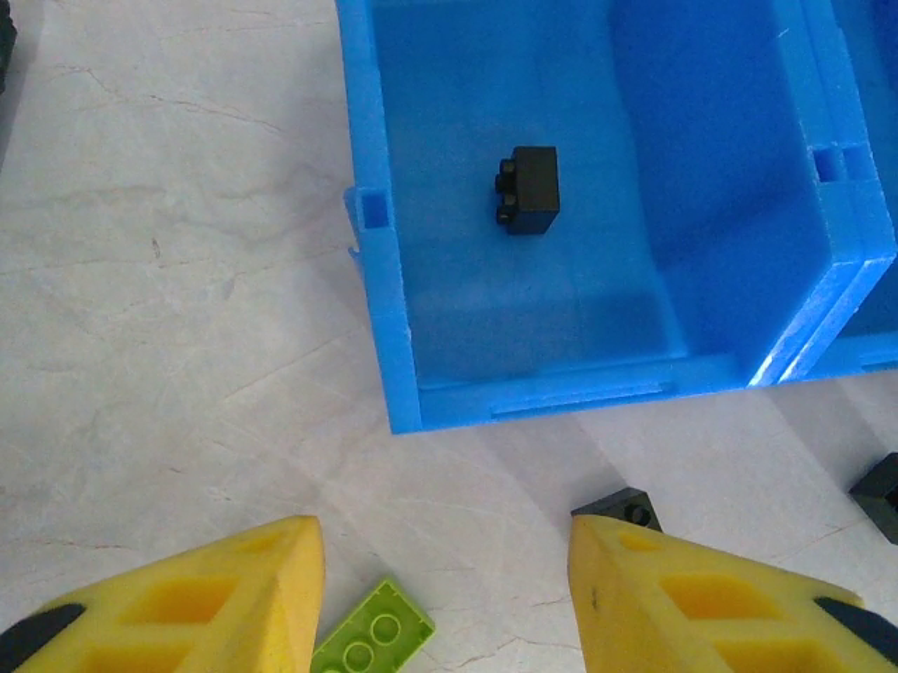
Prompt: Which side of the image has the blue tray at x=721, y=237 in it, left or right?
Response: right

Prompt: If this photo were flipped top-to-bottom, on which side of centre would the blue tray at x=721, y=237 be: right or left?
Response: right

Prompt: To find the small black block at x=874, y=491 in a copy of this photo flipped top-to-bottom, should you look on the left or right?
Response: right

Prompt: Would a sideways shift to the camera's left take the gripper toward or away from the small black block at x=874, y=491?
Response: away from

